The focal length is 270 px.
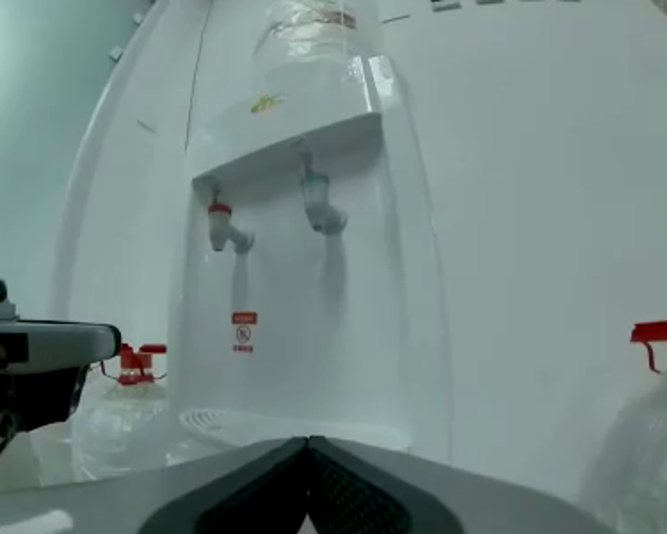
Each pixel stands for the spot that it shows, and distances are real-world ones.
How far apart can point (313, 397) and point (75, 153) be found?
112.7 centimetres

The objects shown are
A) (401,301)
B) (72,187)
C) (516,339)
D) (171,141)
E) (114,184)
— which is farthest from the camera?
(171,141)

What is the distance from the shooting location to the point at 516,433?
0.975 feet

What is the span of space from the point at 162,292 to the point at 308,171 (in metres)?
0.696

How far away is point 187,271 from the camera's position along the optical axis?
297 millimetres

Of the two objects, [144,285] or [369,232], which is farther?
[144,285]

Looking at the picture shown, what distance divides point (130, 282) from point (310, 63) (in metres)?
0.870

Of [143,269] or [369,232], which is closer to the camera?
[369,232]

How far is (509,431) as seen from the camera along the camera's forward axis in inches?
11.85

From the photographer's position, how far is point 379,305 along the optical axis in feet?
0.774

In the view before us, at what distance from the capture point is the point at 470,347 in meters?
0.362

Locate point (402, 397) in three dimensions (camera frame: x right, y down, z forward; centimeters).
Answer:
(5.9, 10.7, 20.5)

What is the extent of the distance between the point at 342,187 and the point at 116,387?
1.650ft

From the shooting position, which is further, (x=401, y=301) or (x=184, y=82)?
(x=184, y=82)

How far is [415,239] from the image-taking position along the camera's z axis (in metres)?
0.215

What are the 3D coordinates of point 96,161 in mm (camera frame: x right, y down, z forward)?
(-825, -408, 736)

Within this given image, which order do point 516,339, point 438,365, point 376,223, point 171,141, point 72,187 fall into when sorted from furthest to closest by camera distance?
point 171,141 > point 72,187 > point 516,339 > point 376,223 > point 438,365

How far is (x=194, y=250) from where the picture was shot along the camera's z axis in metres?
0.310

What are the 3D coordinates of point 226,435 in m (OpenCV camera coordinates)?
(-0.097, 0.154, 0.207)

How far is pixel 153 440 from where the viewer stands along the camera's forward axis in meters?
0.316

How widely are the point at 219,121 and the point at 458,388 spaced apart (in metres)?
0.503

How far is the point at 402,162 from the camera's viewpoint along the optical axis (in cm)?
23.6

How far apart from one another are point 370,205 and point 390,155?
0.050m
